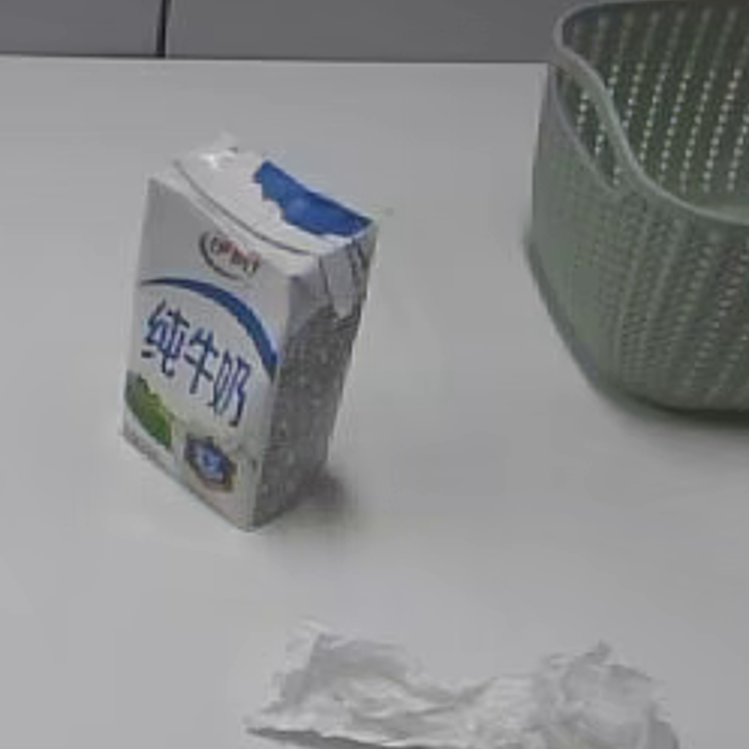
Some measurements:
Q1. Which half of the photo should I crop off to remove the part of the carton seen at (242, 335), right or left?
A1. Left

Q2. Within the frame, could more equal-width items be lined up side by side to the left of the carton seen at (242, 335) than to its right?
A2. No

